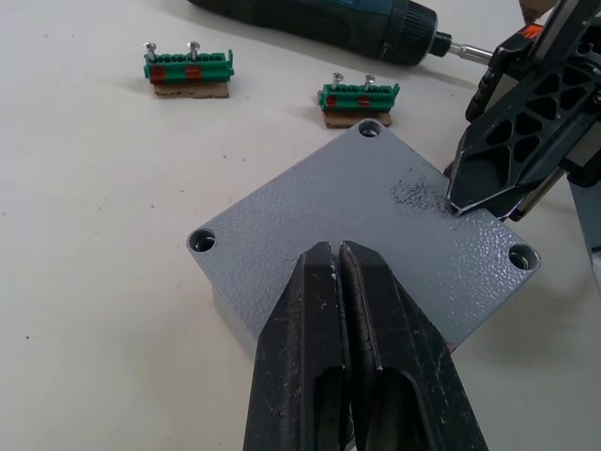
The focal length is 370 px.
sensor-to-point at (161, 23) distance: 23.5 cm
farther from camera (the point at (273, 87) vs the point at (36, 319)): the point at (273, 87)
the point at (170, 285) depth from viewpoint: 15.4 cm
the point at (230, 360) camera distance: 14.4 cm
